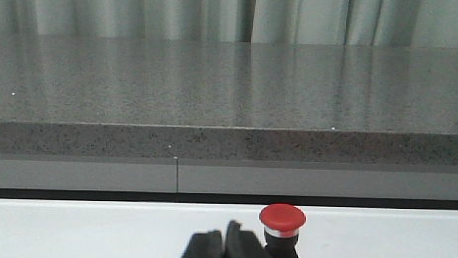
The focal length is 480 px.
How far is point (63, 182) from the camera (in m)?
0.57
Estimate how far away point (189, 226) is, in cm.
52.4
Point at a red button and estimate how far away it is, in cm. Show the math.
Location: (279, 217)
Edges: (261, 212), (304, 222)
Size in pixels = sqrt((304 - 261)**2 + (222 - 212)**2) = 44 px
Real size ~ 3.7 cm
Distance from the camera = focal length * real size / size in pixels = 480 * 3.7 / 44 = 40.4 cm
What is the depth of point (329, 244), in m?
0.50
